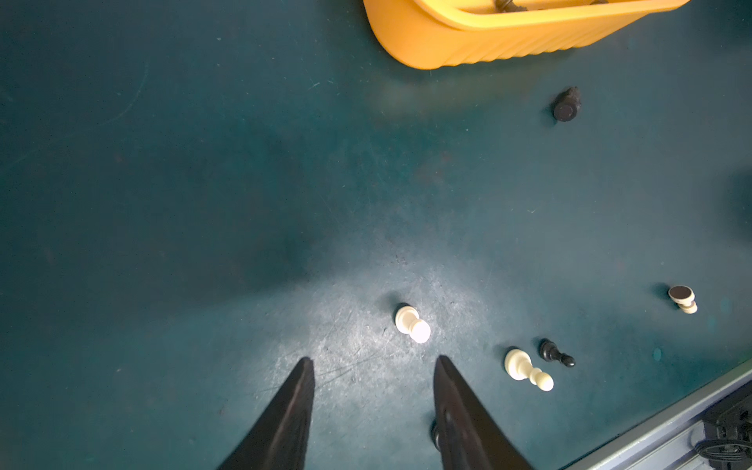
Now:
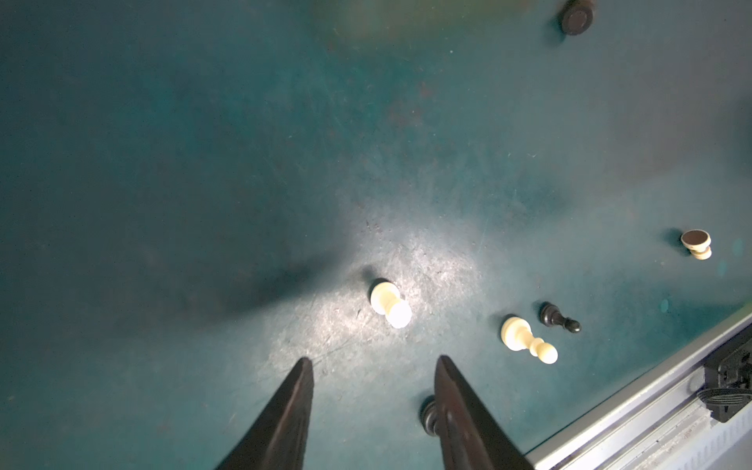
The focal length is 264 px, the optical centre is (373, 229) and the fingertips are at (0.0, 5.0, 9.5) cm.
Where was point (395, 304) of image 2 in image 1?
[416, 324]
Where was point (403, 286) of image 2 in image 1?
[422, 311]
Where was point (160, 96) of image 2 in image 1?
[258, 152]
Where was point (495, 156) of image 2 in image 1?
[500, 210]
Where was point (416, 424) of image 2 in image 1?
[427, 440]
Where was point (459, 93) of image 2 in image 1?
[472, 160]
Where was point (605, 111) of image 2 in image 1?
[593, 179]
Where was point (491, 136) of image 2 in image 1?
[497, 195]
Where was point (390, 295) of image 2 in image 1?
[412, 316]
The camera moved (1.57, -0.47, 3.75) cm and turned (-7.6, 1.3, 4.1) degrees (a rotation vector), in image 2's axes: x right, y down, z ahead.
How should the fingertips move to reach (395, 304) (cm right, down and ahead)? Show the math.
In image 1: (416, 324)
Lens distortion: small, but non-square pixels can throw off triangulation
Estimated depth ~ 13.3 cm
Right of the camera ~ 1.1 cm
Down from the camera ~ 3.6 cm
From the fingertips = (right, down, depth) - fingertips = (1.1, 3.6, 13.3) - (0.0, 5.0, 9.5) = (1.1, -1.4, 3.8) cm
If I closed now, would that point be between the fingertips? no
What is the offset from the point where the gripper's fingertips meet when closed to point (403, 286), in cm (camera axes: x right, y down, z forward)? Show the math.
In image 1: (422, 311)
Lens distortion: small
Corrected for the turn = (422, 311) rotated by (7.6, -1.3, -4.1) degrees = (419, 270)
Disparity in x = 419 - 403 = 16 px
Pixels from centre = 419 - 373 = 46 px
Depth = (focal length * move right - pixels from centre * move ahead) / disparity = (264 * 1.57 - 46 * 3.75) / 16 = (414.48 - 172.5) / 16 = 241.98 / 16 = 15.1 cm
Right of the camera ~ 1.7 cm
Down from the camera ~ 3.0 cm
From the fingertips = (right, down, depth) - fingertips = (1.7, 3.0, 15.1) - (0.0, 5.0, 9.5) = (1.7, -2.0, 5.6) cm
If I closed now, would that point be between the fingertips? no
